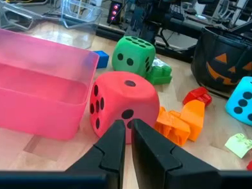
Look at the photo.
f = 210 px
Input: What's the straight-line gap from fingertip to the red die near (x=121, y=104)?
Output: ~14.8 cm
